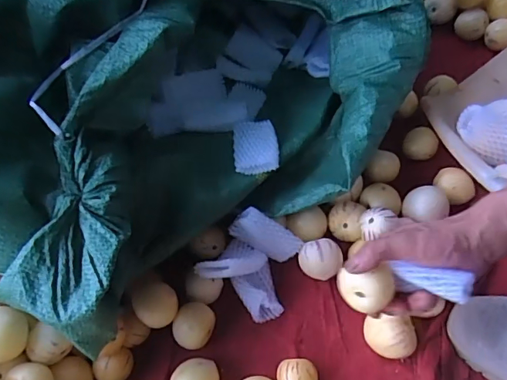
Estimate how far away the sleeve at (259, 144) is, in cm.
58.3
